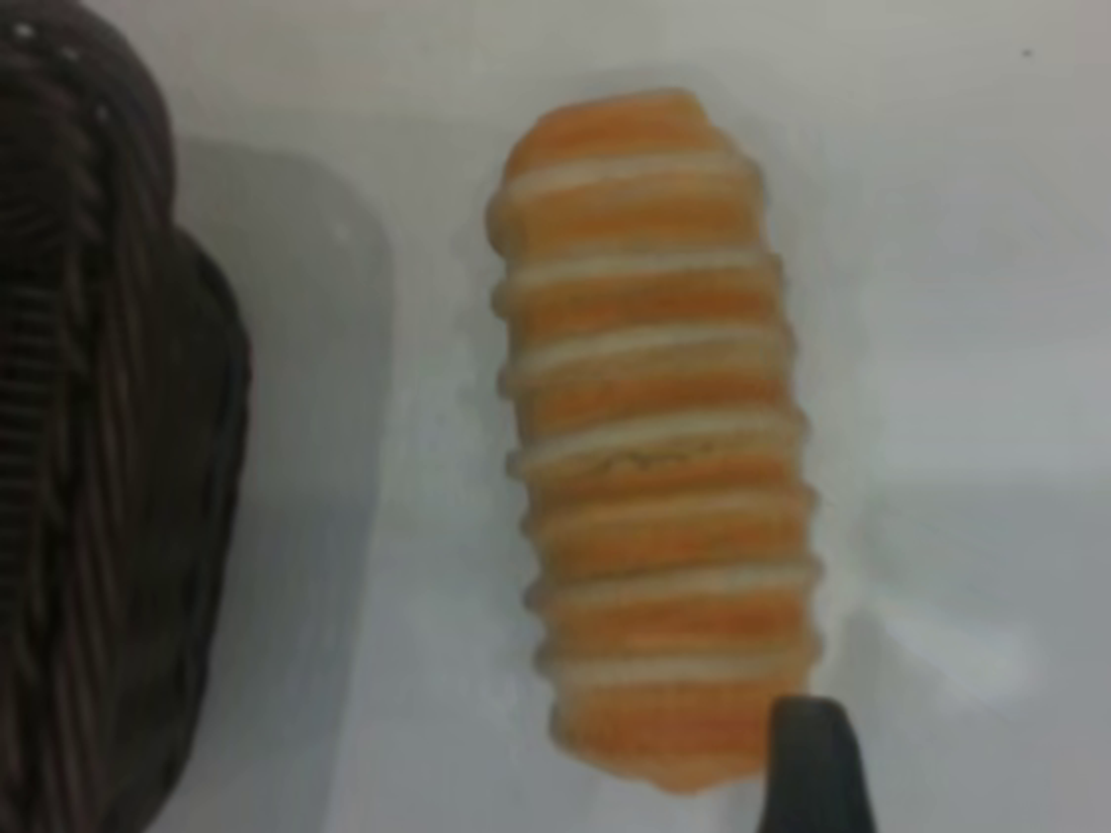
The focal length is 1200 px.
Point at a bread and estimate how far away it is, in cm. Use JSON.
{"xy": [639, 295], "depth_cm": 24.4}
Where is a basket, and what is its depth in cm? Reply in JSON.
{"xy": [125, 357], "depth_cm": 19.7}
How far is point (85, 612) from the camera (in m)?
0.196
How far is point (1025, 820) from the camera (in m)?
0.259
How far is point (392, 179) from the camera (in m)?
0.299
